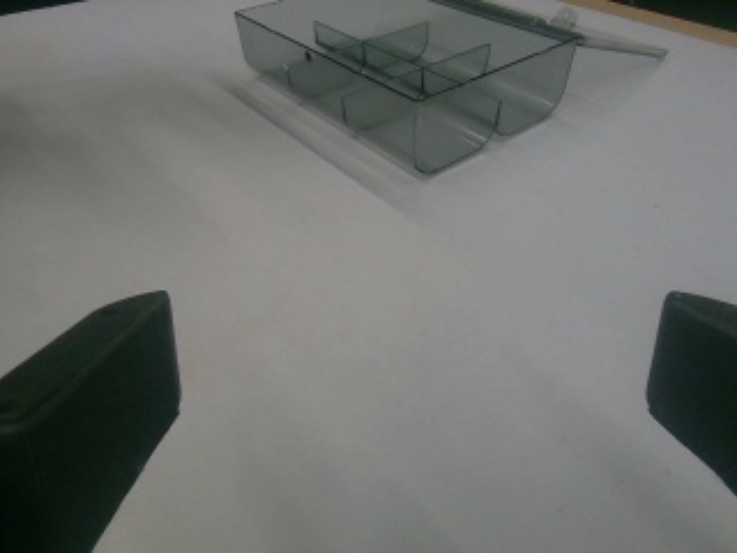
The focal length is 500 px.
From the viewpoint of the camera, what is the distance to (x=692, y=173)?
263 mm

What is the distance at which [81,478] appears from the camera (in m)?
0.06

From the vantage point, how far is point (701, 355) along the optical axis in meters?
0.08

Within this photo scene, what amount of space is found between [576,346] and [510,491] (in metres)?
0.06

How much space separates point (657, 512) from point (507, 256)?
109mm

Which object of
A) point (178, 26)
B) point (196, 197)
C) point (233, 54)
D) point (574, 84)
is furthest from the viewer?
point (178, 26)

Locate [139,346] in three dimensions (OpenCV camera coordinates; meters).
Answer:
(-0.034, 0.010, 0.074)

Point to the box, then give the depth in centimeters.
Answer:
[413,70], 34.0 centimeters

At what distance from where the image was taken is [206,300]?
20.0 cm

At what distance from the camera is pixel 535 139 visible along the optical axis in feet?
0.96

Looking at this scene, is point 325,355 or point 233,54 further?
point 233,54

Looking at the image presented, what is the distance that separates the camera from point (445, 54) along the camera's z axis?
1.194ft

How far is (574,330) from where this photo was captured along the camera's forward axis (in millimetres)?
188

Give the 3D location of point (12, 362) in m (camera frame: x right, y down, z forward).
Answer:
(-0.128, 0.031, 0.176)

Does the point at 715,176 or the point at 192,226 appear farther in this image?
the point at 715,176

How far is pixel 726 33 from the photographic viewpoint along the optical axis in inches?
16.78

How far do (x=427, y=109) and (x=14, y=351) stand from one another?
198 mm

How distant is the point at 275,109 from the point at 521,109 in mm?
153
